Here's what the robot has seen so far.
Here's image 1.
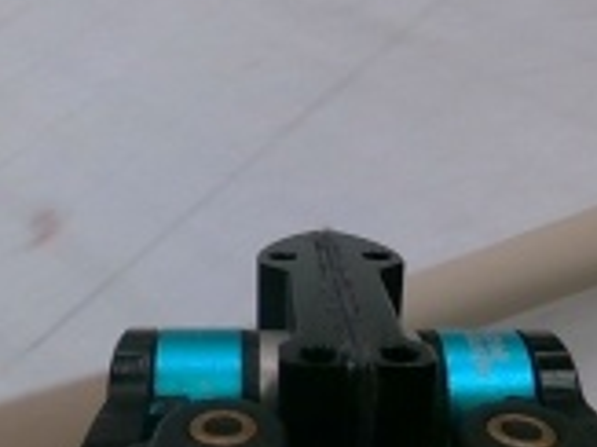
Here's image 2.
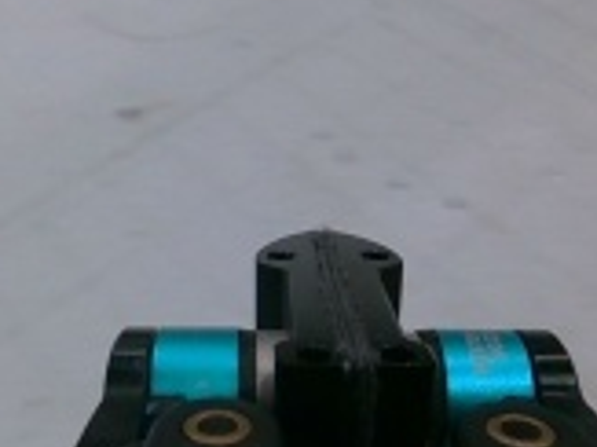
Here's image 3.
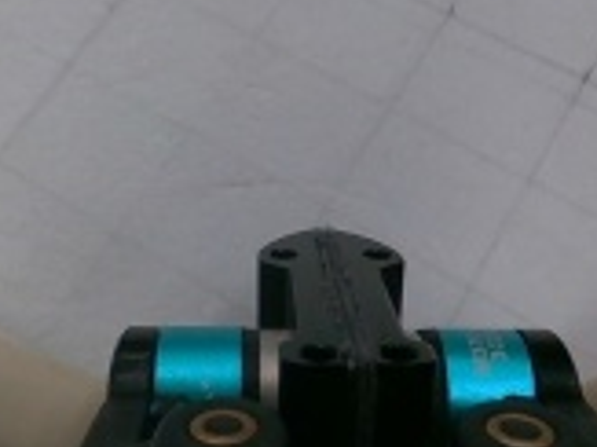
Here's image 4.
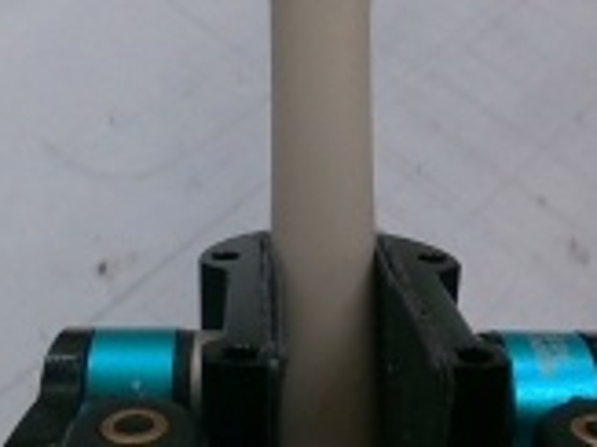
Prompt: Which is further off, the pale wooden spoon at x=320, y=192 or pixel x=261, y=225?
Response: pixel x=261, y=225

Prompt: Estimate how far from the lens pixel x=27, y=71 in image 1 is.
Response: 0.210 m

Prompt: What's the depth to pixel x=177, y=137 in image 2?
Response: 0.209 m

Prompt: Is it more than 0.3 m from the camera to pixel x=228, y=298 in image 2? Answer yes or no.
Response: no

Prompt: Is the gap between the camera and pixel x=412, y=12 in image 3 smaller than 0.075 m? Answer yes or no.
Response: no

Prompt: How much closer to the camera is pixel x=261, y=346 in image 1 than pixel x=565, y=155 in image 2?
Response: 0.122 m

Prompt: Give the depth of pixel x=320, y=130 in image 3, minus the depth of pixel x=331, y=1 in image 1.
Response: -0.096 m

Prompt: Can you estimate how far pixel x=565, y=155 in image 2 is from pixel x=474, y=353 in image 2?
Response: 0.135 m

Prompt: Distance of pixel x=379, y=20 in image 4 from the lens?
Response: 0.308 m

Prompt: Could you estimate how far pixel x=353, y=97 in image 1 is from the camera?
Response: 0.194 m

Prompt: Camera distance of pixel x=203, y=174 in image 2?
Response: 0.200 m

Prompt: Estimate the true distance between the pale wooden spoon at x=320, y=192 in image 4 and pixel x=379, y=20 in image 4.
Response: 0.228 m

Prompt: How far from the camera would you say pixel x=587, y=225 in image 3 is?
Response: 0.119 m

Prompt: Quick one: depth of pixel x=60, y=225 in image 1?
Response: 0.173 m

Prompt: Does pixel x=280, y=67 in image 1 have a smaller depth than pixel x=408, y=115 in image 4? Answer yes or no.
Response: yes

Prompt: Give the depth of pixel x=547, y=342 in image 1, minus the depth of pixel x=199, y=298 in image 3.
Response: -0.031 m

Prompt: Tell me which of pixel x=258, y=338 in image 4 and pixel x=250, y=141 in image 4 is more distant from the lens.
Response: pixel x=250, y=141 in image 4

